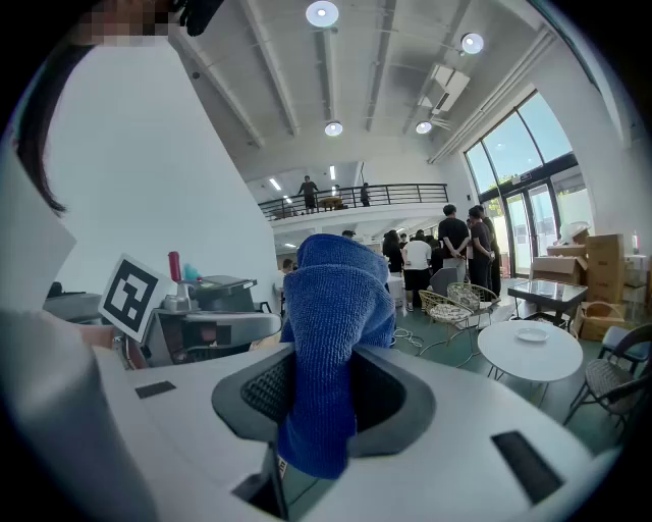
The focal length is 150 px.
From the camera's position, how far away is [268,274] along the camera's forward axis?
9.721ft

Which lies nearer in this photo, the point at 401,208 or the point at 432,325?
the point at 432,325

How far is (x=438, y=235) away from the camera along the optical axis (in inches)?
85.42

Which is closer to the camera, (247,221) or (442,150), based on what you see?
(247,221)

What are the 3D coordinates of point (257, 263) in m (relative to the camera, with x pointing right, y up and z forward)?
(-1.184, 0.049, 2.526)

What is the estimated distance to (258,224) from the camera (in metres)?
2.745

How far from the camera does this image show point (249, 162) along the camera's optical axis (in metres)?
5.408

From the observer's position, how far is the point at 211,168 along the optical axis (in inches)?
55.66

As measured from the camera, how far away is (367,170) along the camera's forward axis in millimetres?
5313

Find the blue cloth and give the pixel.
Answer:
[330,335]

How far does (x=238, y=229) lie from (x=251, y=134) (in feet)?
16.893

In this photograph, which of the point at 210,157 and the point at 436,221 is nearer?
the point at 210,157

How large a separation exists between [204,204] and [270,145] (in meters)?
5.862

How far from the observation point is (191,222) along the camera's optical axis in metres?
1.141

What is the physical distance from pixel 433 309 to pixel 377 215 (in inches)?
164.18

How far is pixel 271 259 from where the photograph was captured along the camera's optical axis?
324.4 centimetres

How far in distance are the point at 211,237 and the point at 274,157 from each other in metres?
5.752

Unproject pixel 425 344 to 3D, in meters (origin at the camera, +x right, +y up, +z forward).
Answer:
(1.152, -0.900, 1.490)
